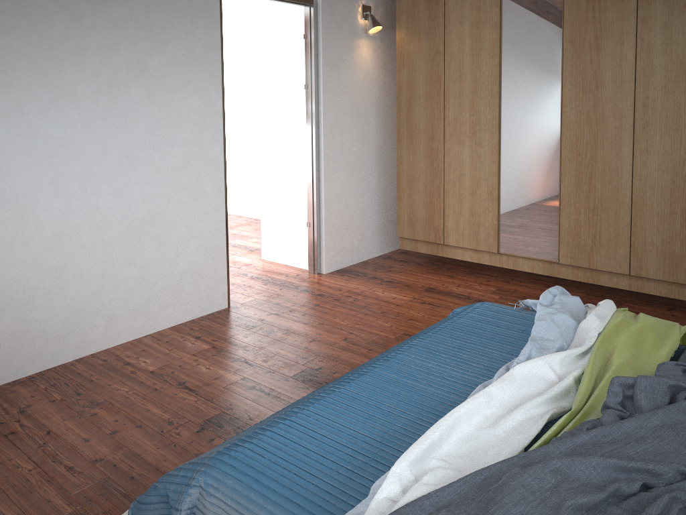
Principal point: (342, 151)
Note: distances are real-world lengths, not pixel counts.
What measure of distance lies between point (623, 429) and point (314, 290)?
9.06 ft

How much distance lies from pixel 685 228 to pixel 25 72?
3.67 metres

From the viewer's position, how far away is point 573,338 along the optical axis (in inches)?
95.1

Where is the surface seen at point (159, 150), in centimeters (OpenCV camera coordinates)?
(-106, 0, 336)

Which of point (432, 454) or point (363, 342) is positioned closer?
point (432, 454)

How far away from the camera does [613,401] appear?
1.67 m

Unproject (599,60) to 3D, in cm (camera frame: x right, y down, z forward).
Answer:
(161, -57, 367)

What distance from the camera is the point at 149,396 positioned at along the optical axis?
264cm

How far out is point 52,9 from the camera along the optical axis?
2870 mm

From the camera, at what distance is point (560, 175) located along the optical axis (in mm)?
3885

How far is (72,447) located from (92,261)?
1.04m

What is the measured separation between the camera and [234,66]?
6841 mm

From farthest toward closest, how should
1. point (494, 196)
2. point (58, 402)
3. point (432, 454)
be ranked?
point (494, 196) → point (58, 402) → point (432, 454)

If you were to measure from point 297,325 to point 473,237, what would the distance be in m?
1.55

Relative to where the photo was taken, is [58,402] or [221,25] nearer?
[58,402]

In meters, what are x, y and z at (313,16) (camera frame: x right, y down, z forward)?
(-0.22, -1.00, 4.35)

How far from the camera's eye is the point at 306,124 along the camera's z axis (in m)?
4.47

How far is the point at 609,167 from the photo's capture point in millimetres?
3674

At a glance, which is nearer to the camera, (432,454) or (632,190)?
(432,454)

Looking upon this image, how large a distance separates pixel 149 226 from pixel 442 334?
177cm

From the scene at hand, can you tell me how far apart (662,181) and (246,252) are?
333cm

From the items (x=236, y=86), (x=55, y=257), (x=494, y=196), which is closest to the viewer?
(x=55, y=257)

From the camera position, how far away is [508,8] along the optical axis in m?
4.04
